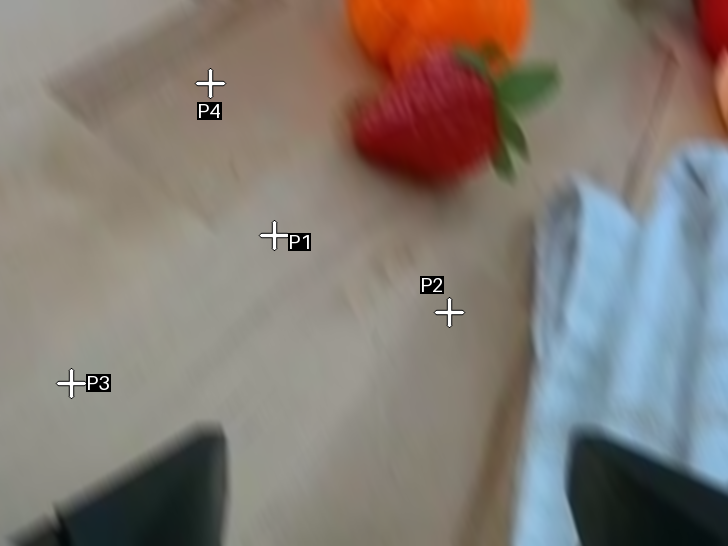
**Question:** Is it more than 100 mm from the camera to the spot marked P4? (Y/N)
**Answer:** Y

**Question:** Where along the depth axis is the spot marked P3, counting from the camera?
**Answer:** 117 mm

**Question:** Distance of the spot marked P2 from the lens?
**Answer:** 172 mm

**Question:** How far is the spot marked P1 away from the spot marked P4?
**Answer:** 43 mm

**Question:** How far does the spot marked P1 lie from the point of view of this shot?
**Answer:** 157 mm

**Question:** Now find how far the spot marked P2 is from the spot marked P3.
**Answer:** 88 mm

